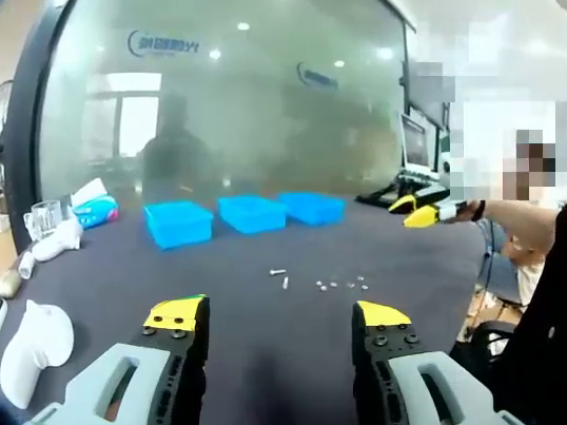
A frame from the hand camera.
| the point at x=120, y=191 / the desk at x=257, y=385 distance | 24.8 inches |
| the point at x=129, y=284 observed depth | 9.5 inches |
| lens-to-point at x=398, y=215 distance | 27.7 inches |
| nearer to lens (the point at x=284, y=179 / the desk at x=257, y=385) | the desk at x=257, y=385 |
